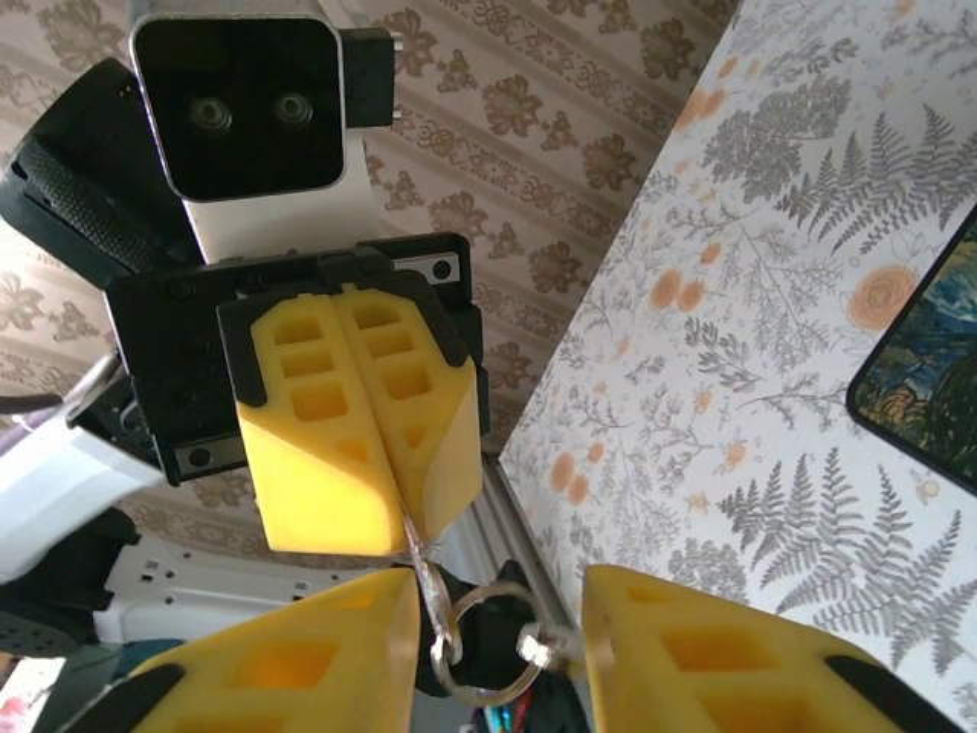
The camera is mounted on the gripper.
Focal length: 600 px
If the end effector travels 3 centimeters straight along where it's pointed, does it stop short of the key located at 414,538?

Nope.

